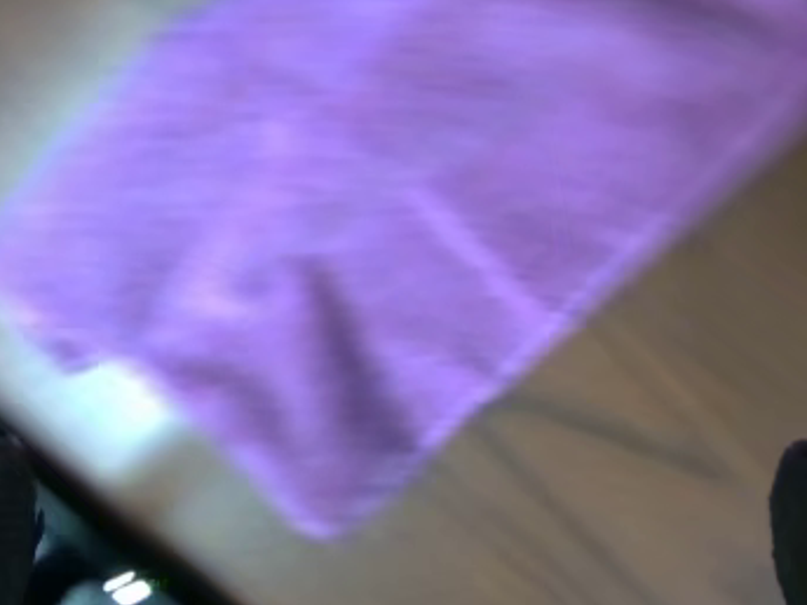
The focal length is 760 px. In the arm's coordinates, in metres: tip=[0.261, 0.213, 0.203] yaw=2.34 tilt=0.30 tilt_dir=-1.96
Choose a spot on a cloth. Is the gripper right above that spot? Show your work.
Cloth: at (407, 146)
Where the gripper would land: (460, 226)
Error right in the image ≈ -0.021 m
Error up in the image ≈ 0.031 m
Image right, in the arm's axes = (cos(yaw), sin(yaw)) = (cos(2.34), sin(2.34)) = (-0.696, 0.718)
Image up, in the arm's axes = (-sin(yaw), cos(yaw)) = (-0.718, -0.696)
Move = error right × image right + error up × image up = -0.021 × (-0.696, 0.718) + 0.031 × (-0.718, -0.696) = (-0.008, -0.037) m
Goal = tip + move = (0.261, 0.213) + (-0.008, -0.037) = (0.253, 0.176) m
Length of the move = √((-0.008)² + (-0.037)²) = 0.038 m
Lined up (within 0.02 m)? 0.038 ≥ 0.02, so no
